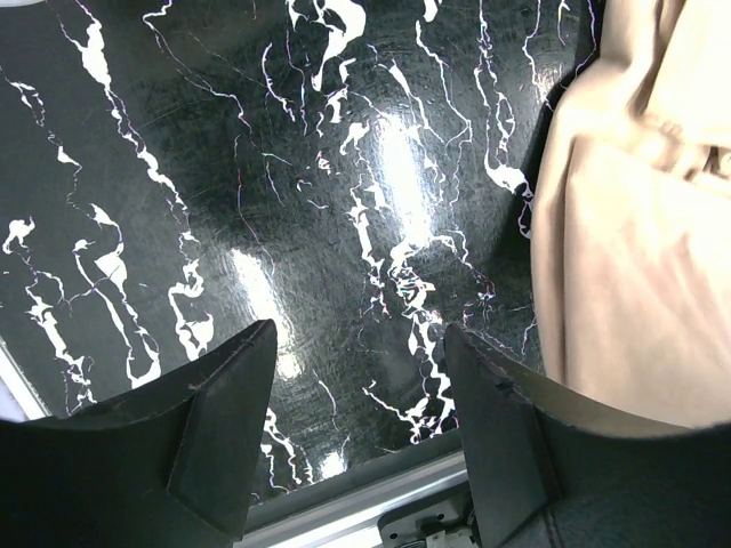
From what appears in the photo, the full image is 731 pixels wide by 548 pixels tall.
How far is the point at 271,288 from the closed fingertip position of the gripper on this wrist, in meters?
0.139

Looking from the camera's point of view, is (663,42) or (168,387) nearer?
(168,387)

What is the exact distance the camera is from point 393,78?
0.829 feet

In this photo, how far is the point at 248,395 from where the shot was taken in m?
0.116

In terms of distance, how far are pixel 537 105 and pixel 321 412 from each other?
246mm

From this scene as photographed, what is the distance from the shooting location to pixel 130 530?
0.064 m

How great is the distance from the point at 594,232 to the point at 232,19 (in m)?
0.246

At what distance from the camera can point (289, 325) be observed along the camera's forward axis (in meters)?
0.285

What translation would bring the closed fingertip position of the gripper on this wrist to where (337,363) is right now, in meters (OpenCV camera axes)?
(-0.018, 0.038, 0.152)

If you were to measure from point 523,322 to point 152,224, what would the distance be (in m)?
0.254

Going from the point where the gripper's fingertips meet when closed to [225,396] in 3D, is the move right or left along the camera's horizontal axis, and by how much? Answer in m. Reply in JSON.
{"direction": "left", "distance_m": 0.029}

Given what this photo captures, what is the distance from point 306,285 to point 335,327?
3.4 cm

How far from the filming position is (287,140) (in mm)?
251

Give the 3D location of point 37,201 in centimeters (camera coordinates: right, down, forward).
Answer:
(-17.5, -4.1, 23.3)

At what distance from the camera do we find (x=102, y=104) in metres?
0.226

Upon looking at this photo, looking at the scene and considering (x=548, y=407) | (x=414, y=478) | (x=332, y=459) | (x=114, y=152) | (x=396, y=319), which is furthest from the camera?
(x=414, y=478)

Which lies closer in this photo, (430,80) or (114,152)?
(114,152)

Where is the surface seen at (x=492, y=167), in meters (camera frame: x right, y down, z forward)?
(0.080, -0.070, 0.282)

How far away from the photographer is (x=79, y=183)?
235 mm

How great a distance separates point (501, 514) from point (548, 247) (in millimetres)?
228

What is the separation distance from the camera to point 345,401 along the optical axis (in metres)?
0.311

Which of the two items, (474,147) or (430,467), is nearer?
(474,147)

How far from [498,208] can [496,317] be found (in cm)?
7.9

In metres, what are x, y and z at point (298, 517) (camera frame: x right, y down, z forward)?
(-0.051, 0.180, 0.333)

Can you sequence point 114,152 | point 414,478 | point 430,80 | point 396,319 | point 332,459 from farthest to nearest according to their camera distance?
point 414,478
point 332,459
point 396,319
point 430,80
point 114,152

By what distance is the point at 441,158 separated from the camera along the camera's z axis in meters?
0.273

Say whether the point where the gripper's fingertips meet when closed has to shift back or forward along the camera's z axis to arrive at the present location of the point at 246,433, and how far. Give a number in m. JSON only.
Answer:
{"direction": "back", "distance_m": 0.035}
